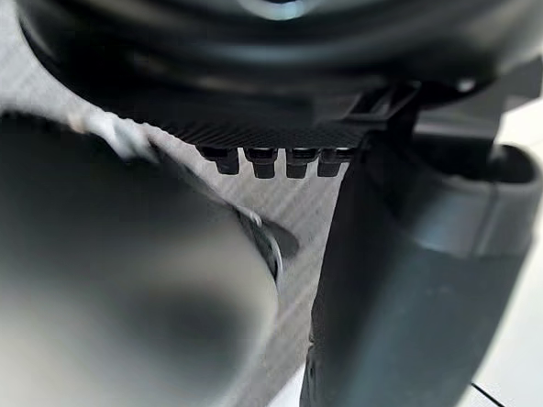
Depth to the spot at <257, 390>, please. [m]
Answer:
Roughly 0.564m.
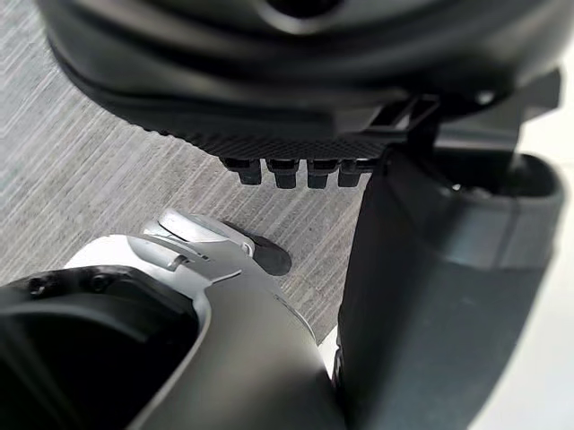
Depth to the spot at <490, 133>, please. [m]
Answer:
Roughly 0.049m.
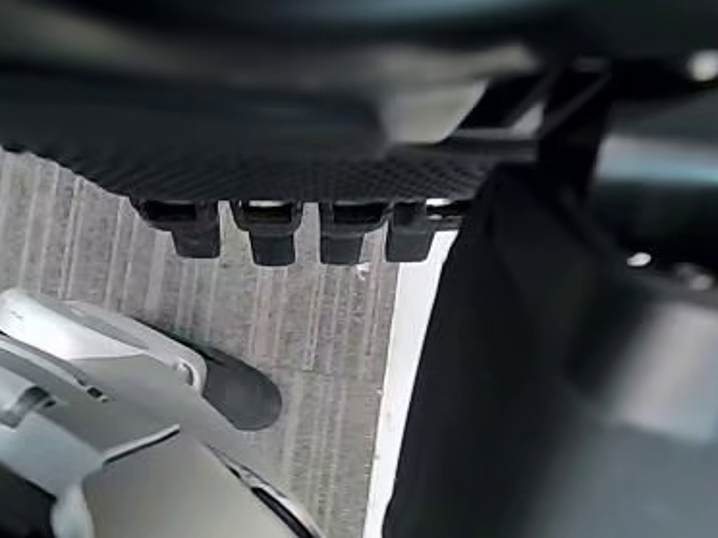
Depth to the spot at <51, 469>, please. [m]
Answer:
Roughly 0.086m.
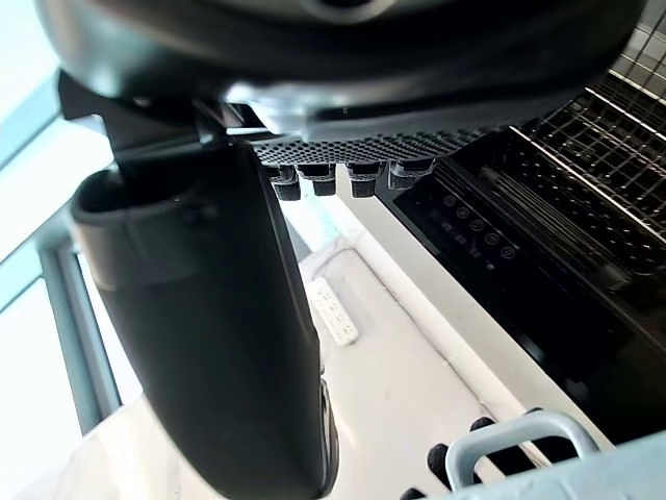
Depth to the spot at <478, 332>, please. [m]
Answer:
Roughly 0.323m.
